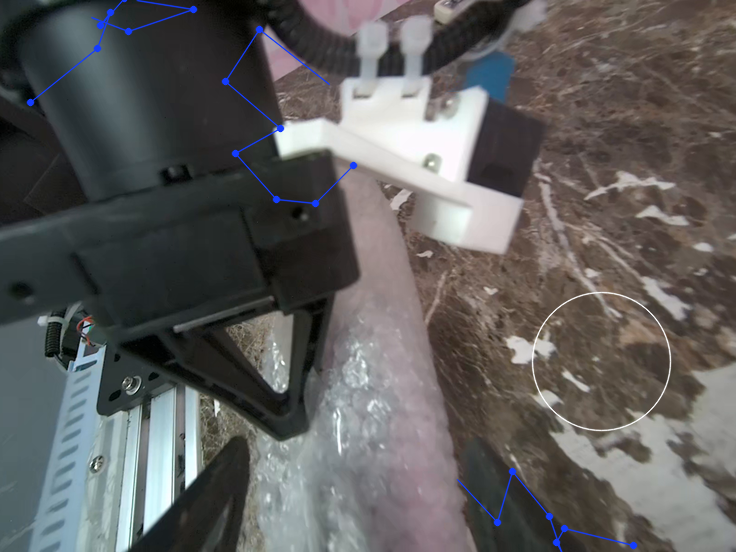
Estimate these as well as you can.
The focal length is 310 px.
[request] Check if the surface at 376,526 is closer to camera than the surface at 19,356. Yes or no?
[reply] Yes.
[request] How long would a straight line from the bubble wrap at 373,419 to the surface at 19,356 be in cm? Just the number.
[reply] 38.8
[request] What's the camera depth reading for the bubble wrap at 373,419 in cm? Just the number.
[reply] 11.3
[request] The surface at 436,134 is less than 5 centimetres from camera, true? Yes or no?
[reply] No.
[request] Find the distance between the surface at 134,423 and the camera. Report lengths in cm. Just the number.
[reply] 21.5
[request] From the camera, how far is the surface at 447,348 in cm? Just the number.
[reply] 18.0
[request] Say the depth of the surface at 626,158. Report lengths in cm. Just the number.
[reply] 20.4
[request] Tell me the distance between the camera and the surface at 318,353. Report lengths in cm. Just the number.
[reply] 10.9
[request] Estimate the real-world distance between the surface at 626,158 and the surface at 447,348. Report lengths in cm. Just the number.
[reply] 16.2
